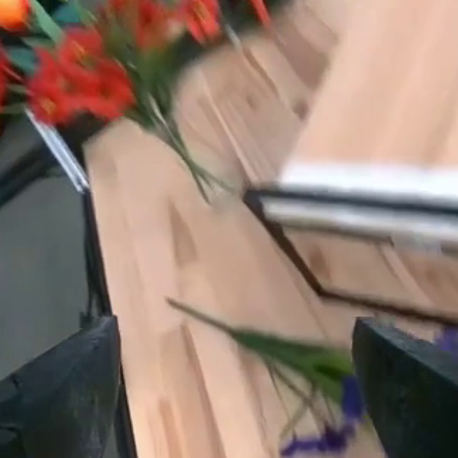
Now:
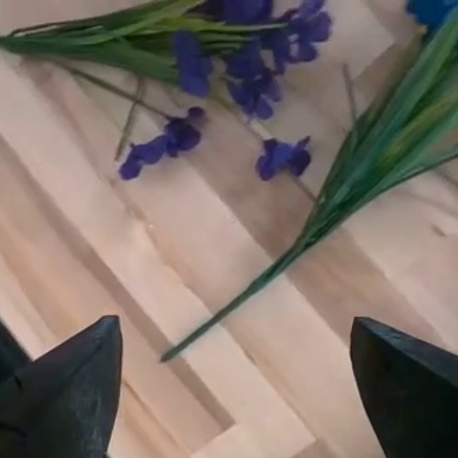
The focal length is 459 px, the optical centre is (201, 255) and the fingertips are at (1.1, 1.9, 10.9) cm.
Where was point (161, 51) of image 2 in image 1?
[335, 379]
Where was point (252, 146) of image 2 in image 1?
out of view
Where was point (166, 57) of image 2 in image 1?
[336, 383]
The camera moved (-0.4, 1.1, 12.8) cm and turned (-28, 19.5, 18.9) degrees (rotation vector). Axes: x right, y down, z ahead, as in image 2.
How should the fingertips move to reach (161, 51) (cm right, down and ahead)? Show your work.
Match in image 1: (335, 379)
Lens distortion: small
With the camera's turn undone = (335, 379) rotated by (28, -19.5, -18.9) degrees = (170, 129)
Shift in y = 129 − 51 = 78 px
Pixels from centre = 129 − 255 = -126 px
Depth = (focal length × move down − pixels from centre × move ahead) ÷ shift = (459 × 1.1 − (-126) × 12.8) ÷ 78 = (504.9 − (-1612.8)) ÷ 78 = 2117.7 ÷ 78 = 27.1 cm
Right of the camera = (x − centre x) × depth ÷ focal length = (161 − 201) × 27.1 ÷ 459 = -2.4 cm
Down from the camera = (y − centre y) × depth ÷ focal length = (51 − 255) × 27.1 ÷ 459 = -12.0 cm
From the fingertips = (right, down, depth) − fingertips = (-2.4, -12.0, 27.1) − (1.1, 1.9, 10.9) = (-3.5, -13.9, 16.2) cm
If I closed now, would that point be between the fingertips? no
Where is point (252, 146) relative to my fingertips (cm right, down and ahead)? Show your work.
Match in image 1: out of view, so can't triangulate
Depth by eye ≈ 27.9 cm
Right of the camera = (x − centre x) × depth ÷ focal length = (252 − 201) × 27.9 ÷ 459 = 3.1 cm
Down from the camera = (y − centre y) × depth ÷ focal length = (146 − 255) × 27.9 ÷ 459 = -6.6 cm
From the fingertips = (right, down, depth) − fingertips = (3.1, -6.6, 27.9) − (1.1, 1.9, 10.9) = (2.0, -8.5, 17.0) cm
If I closed now, would that point be between the fingertips? no
